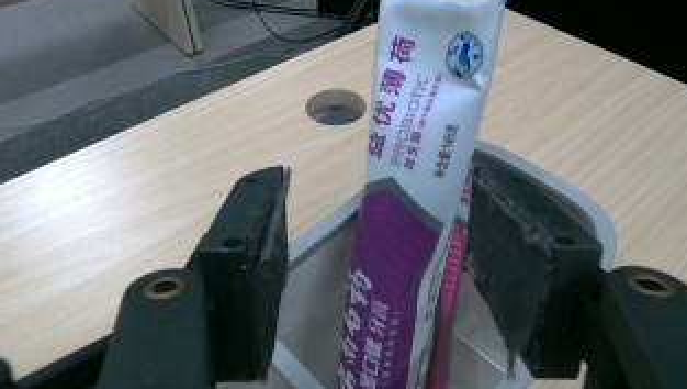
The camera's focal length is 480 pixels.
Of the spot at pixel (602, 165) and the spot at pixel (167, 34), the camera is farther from the spot at pixel (167, 34).
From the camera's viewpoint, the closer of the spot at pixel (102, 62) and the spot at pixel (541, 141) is the spot at pixel (541, 141).
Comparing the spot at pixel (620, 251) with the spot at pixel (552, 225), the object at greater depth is the spot at pixel (620, 251).
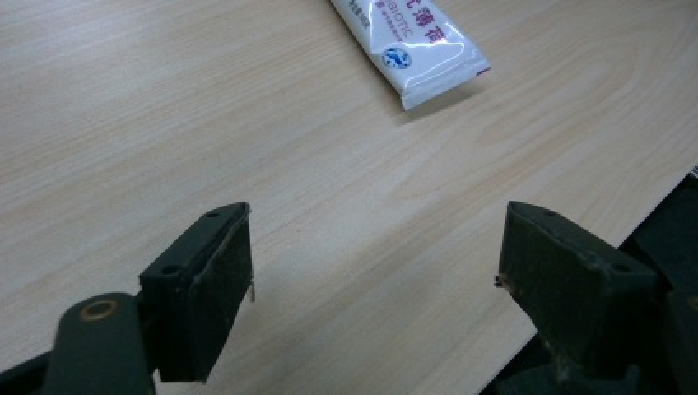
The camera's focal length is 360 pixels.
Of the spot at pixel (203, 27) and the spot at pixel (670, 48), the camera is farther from the spot at pixel (670, 48).
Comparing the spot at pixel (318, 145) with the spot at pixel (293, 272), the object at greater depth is the spot at pixel (318, 145).
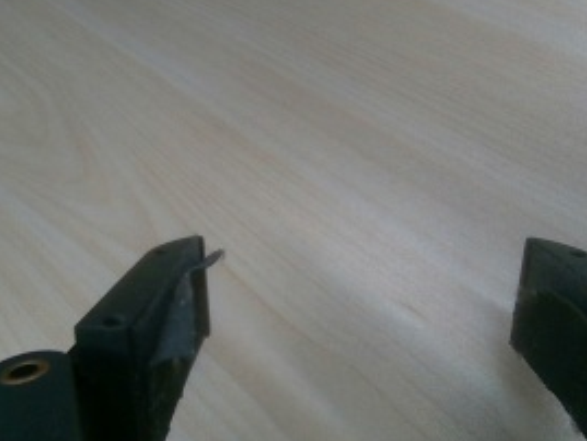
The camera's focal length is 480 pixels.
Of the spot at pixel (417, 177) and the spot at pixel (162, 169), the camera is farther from the spot at pixel (162, 169).
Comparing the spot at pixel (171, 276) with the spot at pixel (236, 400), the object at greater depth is the spot at pixel (236, 400).
